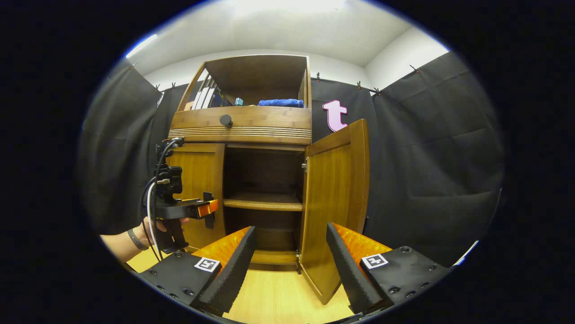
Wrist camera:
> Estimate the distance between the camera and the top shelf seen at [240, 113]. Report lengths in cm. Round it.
~49 cm
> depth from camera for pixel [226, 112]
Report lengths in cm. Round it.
~48 cm
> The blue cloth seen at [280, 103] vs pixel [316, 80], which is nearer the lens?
the blue cloth seen at [280, 103]
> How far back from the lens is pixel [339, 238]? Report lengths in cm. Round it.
~11 cm
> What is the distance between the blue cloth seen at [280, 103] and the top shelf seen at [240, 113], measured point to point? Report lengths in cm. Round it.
~18 cm
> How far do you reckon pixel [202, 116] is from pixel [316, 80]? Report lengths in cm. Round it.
~109 cm
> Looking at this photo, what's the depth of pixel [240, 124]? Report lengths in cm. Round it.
~48 cm
